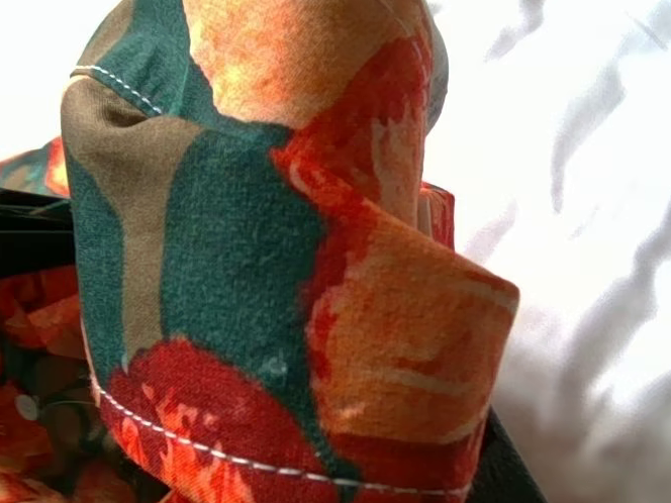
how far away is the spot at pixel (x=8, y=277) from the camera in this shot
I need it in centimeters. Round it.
25 cm or so.
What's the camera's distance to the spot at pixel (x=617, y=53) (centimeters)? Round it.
Around 30 cm.
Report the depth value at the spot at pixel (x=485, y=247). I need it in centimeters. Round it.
It's roughly 28 cm from the lens.
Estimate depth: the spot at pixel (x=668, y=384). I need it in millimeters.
The spot at pixel (x=668, y=384) sits about 229 mm away.
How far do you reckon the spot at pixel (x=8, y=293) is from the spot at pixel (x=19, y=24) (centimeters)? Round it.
Approximately 34 cm.
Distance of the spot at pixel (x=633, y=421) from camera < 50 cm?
yes
